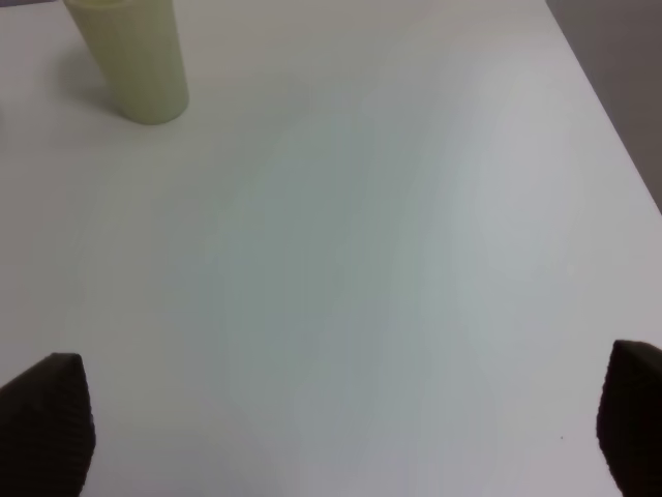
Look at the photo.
the surface at [568, 467] observed depth: 0.342 m.
the tumbler at [129, 57] depth value: 0.437 m.
the surface at [636, 111] distance to camera: 0.871 m.
the surface at [278, 199] distance to camera: 0.455 m.
the surface at [460, 71] camera depth: 0.552 m.
farther target (the surface at [647, 416], the surface at [475, 229]): The surface at [475, 229].
distance from camera to the surface at [435, 300]: 0.405 m.
